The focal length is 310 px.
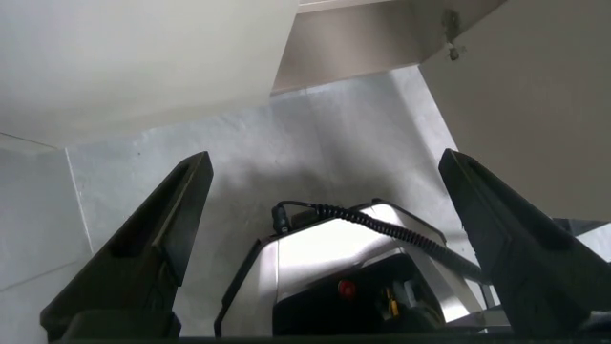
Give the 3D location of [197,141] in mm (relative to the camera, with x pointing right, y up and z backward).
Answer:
(-250, 81, -719)

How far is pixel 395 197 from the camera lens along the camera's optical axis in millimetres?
836

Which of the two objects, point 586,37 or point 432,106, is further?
point 432,106

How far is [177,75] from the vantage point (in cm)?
41.8

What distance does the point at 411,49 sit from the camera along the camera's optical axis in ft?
2.429

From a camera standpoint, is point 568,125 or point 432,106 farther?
point 432,106

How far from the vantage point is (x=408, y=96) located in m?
0.871

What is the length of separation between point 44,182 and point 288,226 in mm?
450

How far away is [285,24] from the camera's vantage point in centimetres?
36.0

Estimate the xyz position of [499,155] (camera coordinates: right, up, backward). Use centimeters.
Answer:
(41.5, 4.6, -65.7)

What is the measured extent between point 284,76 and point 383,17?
0.929 feet

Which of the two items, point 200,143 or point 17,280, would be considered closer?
point 17,280

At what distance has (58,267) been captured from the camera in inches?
21.22

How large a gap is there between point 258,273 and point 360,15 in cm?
59.8

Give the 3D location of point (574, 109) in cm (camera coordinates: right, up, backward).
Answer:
(42.4, 10.7, -48.2)

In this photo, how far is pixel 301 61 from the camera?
667 mm

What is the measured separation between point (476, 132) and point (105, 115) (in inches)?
28.73

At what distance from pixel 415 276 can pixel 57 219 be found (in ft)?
2.200

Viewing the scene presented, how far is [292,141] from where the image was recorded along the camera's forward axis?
78.1 centimetres

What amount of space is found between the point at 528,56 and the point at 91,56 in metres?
0.633

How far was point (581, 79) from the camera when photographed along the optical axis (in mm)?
457
